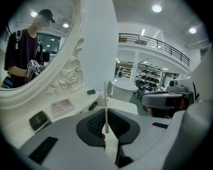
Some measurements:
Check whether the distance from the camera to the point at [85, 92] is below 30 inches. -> Yes
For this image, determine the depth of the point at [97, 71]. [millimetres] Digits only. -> 528
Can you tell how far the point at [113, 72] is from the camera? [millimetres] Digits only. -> 1487
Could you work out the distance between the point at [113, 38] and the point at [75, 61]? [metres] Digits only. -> 1.002
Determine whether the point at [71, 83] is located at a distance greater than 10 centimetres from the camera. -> Yes
